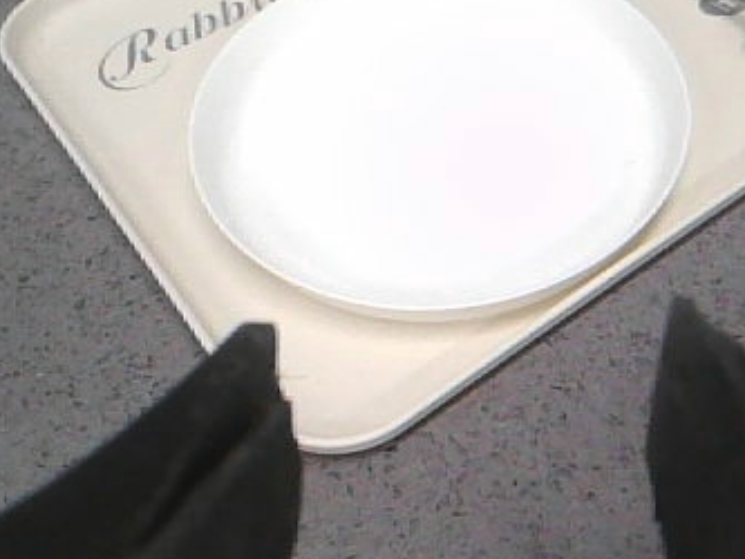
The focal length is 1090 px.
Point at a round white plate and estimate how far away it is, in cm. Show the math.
Pixel: (444, 130)
Opposite edges: (191, 135), (687, 135)
Span in pixels = 687 − 191 = 496 px
Real span ≈ 18.0 cm
Distance from the camera = focal length × real span ÷ span in pixels = 1090 × 18.0 ÷ 496 = 39.6 cm
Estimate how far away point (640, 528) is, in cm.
31.3
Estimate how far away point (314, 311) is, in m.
0.365
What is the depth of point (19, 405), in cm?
34.9
